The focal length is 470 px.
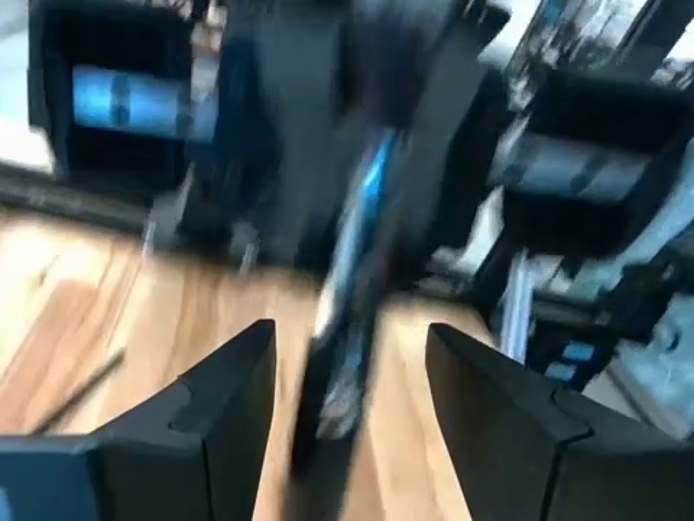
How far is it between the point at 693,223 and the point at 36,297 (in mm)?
738

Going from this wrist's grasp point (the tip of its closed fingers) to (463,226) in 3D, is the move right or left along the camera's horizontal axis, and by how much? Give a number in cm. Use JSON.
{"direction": "right", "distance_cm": 3.1}

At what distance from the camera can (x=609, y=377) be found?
2.182 meters

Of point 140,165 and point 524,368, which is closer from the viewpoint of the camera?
point 524,368

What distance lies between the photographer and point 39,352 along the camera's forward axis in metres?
0.358

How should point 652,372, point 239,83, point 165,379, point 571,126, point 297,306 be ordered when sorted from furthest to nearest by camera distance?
1. point 652,372
2. point 297,306
3. point 165,379
4. point 571,126
5. point 239,83

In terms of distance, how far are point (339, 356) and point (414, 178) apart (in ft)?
0.108

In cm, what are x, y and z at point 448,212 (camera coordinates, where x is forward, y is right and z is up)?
(13.6, 2.9, 1.4)

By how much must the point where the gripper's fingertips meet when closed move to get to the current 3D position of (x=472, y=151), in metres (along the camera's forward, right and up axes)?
(0.020, 0.031, 0.050)

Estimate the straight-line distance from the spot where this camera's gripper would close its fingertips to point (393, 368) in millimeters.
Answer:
392

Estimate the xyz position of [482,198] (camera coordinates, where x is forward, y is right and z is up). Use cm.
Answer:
(13.8, 3.9, 1.8)

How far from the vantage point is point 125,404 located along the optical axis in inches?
13.78

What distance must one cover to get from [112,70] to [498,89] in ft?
0.368

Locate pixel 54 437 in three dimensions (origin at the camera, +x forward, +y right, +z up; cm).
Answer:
(3.3, -2.2, -1.3)

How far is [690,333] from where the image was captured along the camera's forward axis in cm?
200.4

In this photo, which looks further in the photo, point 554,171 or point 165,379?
point 165,379

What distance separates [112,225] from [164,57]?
1.395ft

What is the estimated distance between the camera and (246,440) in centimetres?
7.6

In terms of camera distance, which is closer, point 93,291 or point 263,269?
point 93,291

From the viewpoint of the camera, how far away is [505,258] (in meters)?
0.577

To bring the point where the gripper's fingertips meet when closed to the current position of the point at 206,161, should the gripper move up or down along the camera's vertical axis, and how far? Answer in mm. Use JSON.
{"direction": "up", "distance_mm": 52}

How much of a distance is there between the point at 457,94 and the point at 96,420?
0.340 m

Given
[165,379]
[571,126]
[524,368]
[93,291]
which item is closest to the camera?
[524,368]

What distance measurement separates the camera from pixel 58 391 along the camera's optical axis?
0.338 m

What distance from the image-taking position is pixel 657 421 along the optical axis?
6.588 ft

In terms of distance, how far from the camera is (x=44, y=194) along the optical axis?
1.625 ft

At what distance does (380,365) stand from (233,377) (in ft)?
1.398
